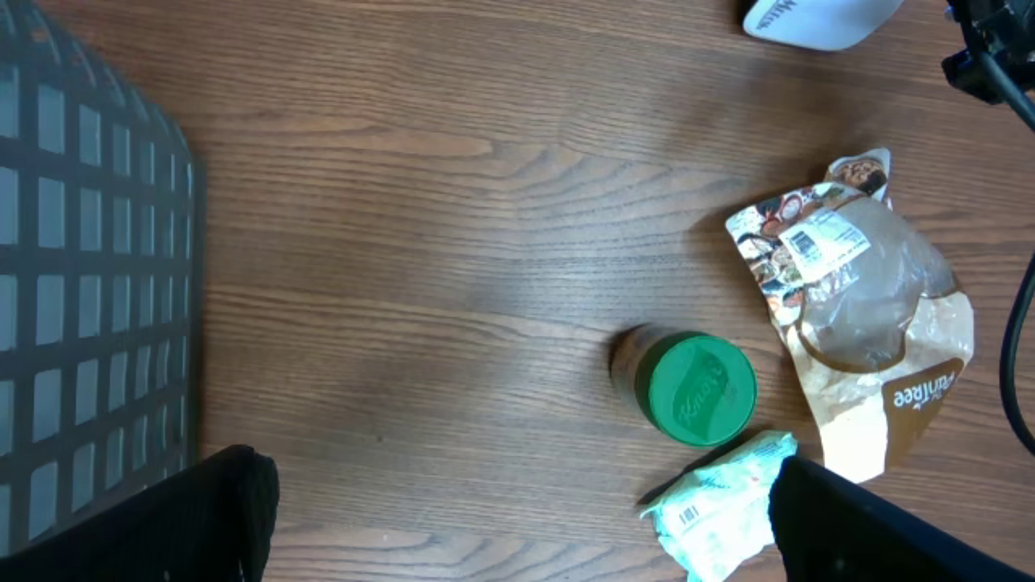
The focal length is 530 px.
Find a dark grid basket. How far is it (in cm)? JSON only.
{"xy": [102, 193], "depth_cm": 22.2}
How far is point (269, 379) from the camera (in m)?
0.362
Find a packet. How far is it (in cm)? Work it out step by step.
Pixel: (870, 314)
Edge pixels: (814, 185), (919, 436)
Size in the image = √((919 - 814)² + (436 - 185)²) = 272 px
True size ≈ 18.6 cm
Distance = focal length · true size / size in the image = 530 · 18.6 / 272 = 36.2 cm
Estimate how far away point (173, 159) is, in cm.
29.3
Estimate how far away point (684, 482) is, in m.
0.374
